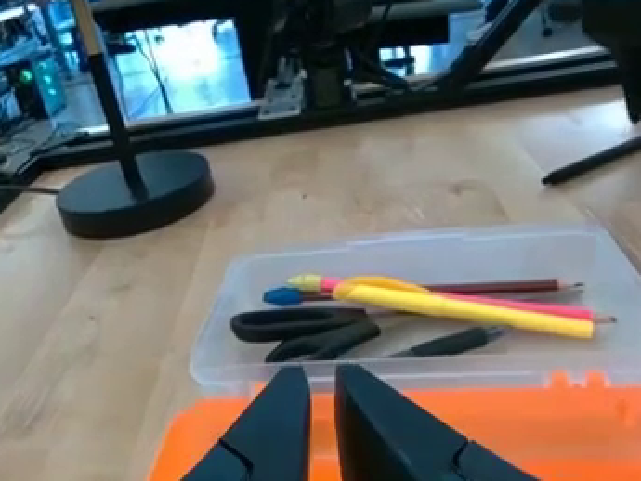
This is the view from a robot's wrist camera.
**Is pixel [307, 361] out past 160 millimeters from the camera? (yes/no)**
yes

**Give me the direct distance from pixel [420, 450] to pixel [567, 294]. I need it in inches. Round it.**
Roughly 12 inches.

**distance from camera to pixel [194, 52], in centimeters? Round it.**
Estimated at 331 centimeters.

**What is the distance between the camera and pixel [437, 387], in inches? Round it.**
Depth: 10 inches.

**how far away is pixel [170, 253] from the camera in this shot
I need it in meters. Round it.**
It's about 0.48 meters away.

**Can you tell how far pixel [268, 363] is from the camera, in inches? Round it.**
Roughly 12 inches.

